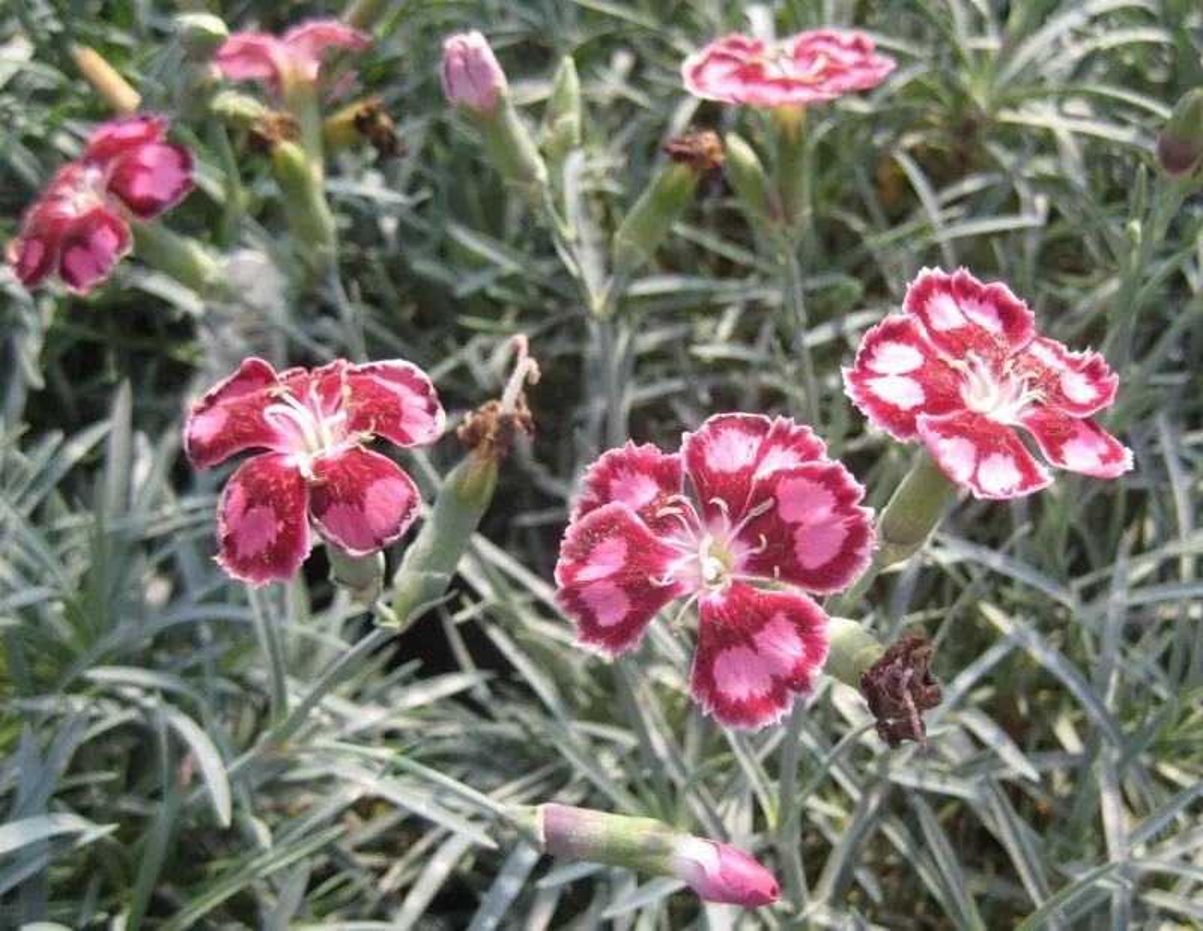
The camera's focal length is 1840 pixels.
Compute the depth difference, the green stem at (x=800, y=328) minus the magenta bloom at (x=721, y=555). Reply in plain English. Compared with the magenta bloom at (x=721, y=555), the green stem at (x=800, y=328) is farther from the lens by 5.0 cm.
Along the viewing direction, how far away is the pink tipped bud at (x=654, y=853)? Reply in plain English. The distance between the lens and the pink tipped bud at (x=654, y=853) is 19.2 cm.
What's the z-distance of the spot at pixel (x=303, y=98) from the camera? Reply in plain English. The spot at pixel (x=303, y=98) appears at a camera distance of 24.7 cm.
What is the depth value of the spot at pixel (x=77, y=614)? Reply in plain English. From the lens, the spot at pixel (x=77, y=614) is about 24.2 cm away.
